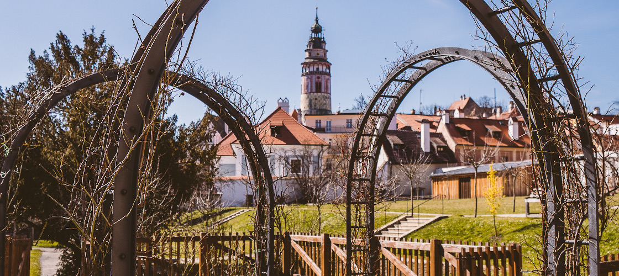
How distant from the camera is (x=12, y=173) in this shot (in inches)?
189

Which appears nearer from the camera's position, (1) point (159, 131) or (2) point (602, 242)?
(1) point (159, 131)

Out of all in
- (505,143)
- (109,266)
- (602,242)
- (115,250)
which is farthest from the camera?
(505,143)

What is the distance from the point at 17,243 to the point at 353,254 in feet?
13.3

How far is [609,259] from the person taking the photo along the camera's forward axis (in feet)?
18.0

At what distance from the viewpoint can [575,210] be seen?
3299mm

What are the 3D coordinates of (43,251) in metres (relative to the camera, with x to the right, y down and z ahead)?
(-10.67, 4.55, 20.20)

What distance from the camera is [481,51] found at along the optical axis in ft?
11.8

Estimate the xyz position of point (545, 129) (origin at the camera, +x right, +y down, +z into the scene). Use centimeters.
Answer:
(150, -5, 321)

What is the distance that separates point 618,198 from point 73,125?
21.4 meters

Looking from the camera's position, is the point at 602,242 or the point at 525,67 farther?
the point at 602,242

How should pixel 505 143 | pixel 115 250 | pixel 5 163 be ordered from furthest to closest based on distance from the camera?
pixel 505 143
pixel 5 163
pixel 115 250

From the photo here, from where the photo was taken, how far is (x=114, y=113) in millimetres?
2393

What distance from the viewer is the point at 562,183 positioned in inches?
130

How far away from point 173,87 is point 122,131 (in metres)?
0.35

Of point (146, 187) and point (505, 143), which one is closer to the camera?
point (146, 187)

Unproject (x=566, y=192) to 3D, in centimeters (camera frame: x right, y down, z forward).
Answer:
(169, 36, 333)

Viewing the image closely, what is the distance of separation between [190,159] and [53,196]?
3.64 metres

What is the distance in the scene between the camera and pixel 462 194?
105 ft

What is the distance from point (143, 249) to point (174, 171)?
6064 millimetres

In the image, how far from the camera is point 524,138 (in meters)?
44.1

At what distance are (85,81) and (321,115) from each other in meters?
52.0

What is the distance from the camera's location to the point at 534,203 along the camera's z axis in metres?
23.0
